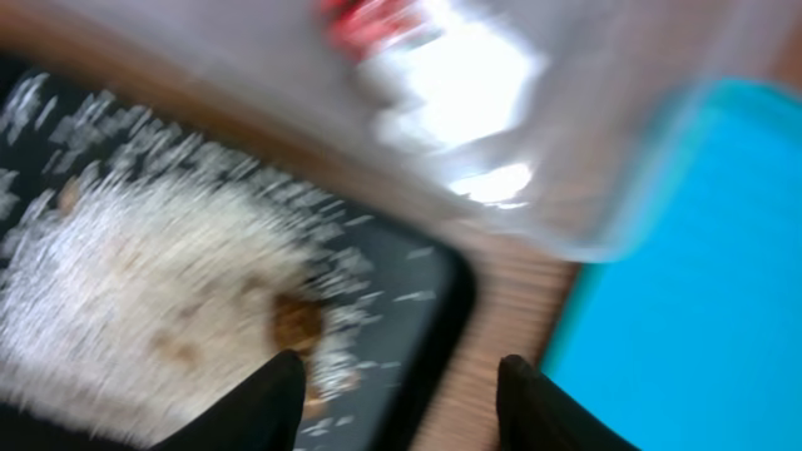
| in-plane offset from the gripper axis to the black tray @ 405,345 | Right 0.2 centimeters, then down 9.8 centimeters. |
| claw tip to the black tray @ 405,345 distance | 15.2 centimeters. |
